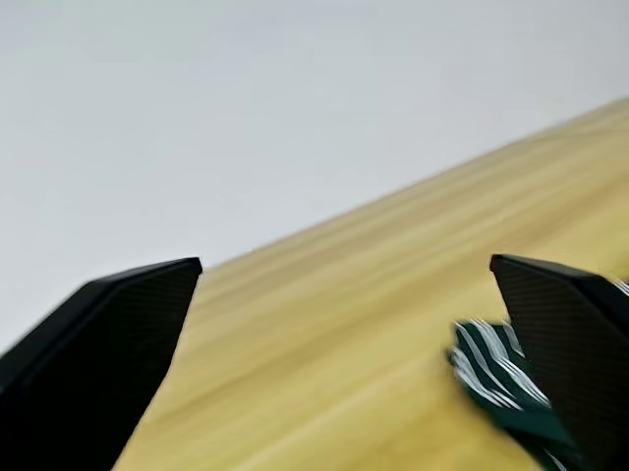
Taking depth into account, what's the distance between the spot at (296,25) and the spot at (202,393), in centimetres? roughly 67.0 centimetres
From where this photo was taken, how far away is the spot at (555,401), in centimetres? roughly 6.3 centimetres
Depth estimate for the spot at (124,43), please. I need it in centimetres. roughly 51.4 centimetres
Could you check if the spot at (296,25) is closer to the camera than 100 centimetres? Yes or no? yes
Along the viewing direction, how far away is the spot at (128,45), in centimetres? roughly 51.7 centimetres
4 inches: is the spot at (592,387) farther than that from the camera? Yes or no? no
